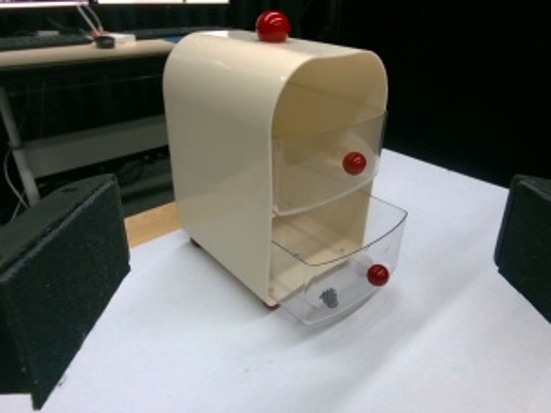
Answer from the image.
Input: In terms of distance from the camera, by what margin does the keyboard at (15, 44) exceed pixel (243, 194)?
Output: ~95.3 centimeters
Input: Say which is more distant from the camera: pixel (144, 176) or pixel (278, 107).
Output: pixel (144, 176)
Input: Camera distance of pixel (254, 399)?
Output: ~27.7 centimeters
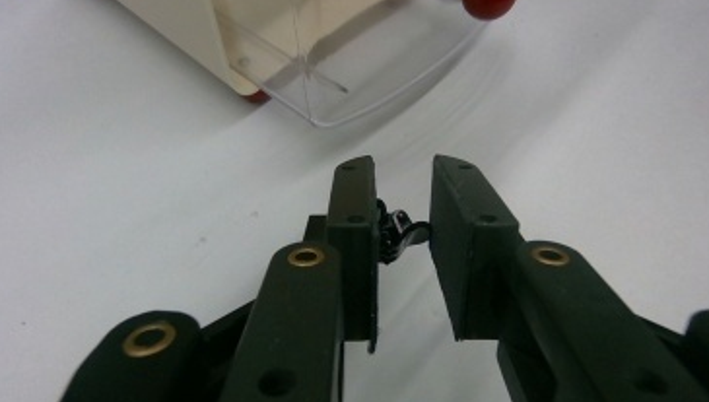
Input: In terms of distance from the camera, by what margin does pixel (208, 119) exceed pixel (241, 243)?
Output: ~3.3 centimeters
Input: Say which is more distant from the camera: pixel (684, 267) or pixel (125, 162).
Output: pixel (125, 162)
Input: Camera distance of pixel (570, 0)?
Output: ~22.4 centimeters
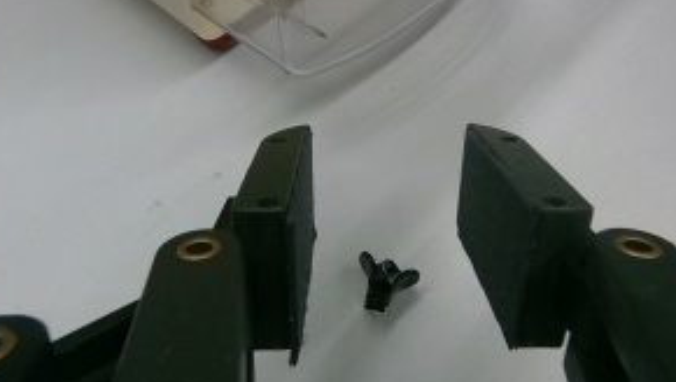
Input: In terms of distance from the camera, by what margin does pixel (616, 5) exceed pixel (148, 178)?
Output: ~4.4 centimeters
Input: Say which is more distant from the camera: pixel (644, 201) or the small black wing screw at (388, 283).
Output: pixel (644, 201)
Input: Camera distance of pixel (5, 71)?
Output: ~18.8 centimeters
